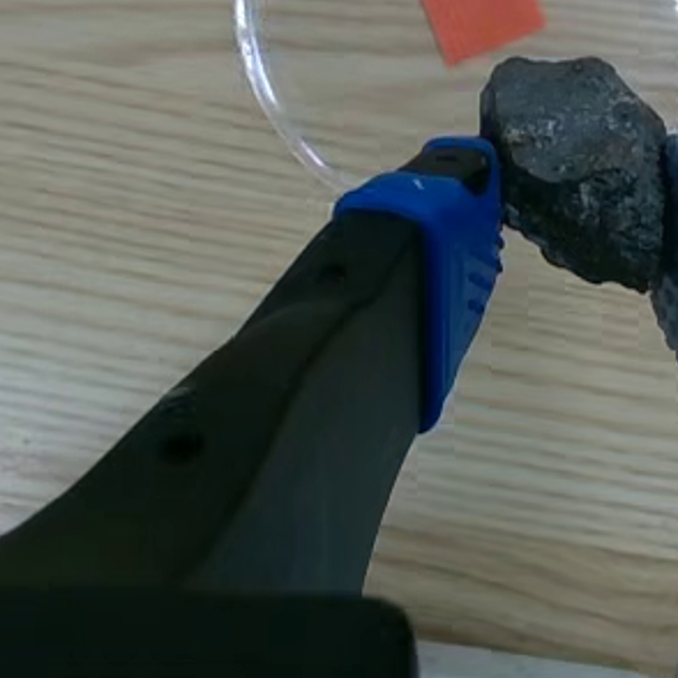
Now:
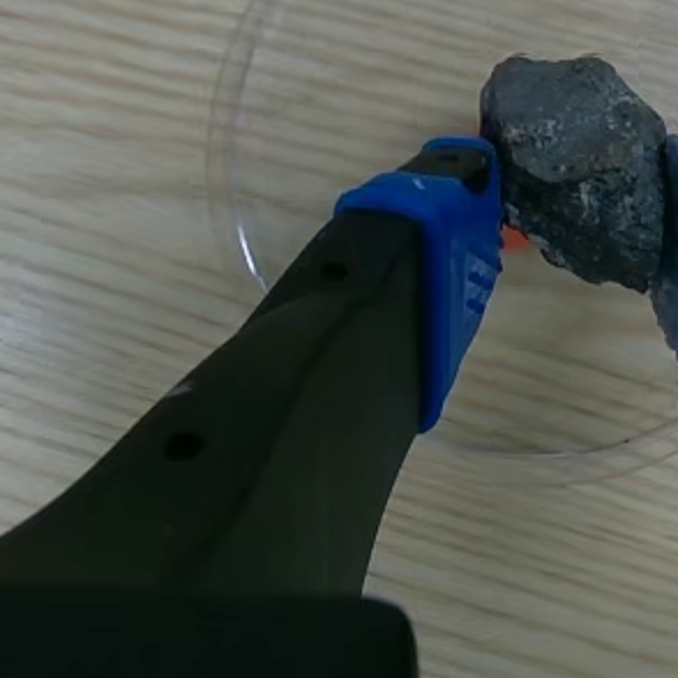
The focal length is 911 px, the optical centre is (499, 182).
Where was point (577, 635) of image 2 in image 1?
[573, 386]
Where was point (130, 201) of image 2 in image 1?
[171, 59]
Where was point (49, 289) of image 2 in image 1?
[110, 138]
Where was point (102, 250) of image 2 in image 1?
[151, 101]
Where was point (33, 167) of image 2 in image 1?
[92, 40]
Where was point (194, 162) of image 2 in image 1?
[221, 21]
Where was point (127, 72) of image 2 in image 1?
out of view
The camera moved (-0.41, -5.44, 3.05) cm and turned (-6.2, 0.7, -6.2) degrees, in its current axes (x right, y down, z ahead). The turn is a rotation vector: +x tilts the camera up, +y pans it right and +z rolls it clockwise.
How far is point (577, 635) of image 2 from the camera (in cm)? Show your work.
In image 1: (573, 386)
Lens distortion: small
Without the rotation = (573, 386) rotated by (6.2, -0.7, 6.2) degrees = (544, 291)
Shift in y = 291 − 635 = -344 px
Pixels from centre = 291 − 182 = 109 px
Depth = (focal length × move down − pixels from centre × move ahead) ÷ shift = (911 × (-5.44) − 109 × 3.05) ÷ (-344) = (-4955.84 − 332.45) ÷ (-344) = -5288.29 ÷ (-344) = 15.4 cm
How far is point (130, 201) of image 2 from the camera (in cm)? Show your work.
In image 1: (171, 59)
Lens distortion: small
Without the rotation = (171, 59) rotated by (6.2, -0.7, 6.2) degrees = (172, -81)
Shift in y = -81 − 201 = -282 px
Pixels from centre = -81 − 182 = -263 px
Depth = (focal length × move down − pixels from centre × move ahead) ÷ shift = (911 × (-5.44) − (-263) × 3.05) ÷ (-282) = (-4955.84 − (-802.15)) ÷ (-282) = -4153.69 ÷ (-282) = 14.7 cm
